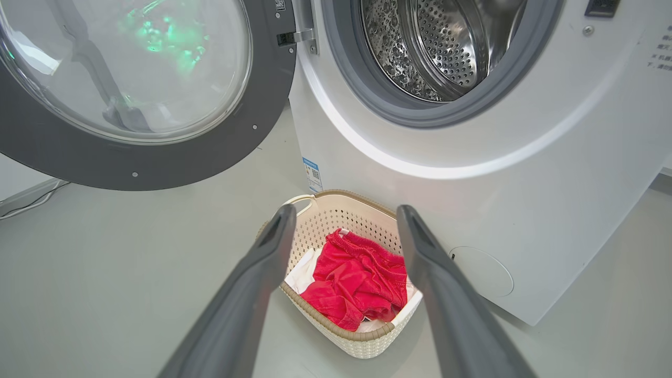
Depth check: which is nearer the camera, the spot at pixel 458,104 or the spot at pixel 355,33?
spot at pixel 458,104

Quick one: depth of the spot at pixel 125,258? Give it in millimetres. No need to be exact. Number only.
666

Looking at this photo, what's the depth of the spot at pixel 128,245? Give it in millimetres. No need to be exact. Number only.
706

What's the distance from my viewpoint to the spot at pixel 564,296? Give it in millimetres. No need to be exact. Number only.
464

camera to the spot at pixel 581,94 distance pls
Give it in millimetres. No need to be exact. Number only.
234

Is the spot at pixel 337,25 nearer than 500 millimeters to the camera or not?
Yes.

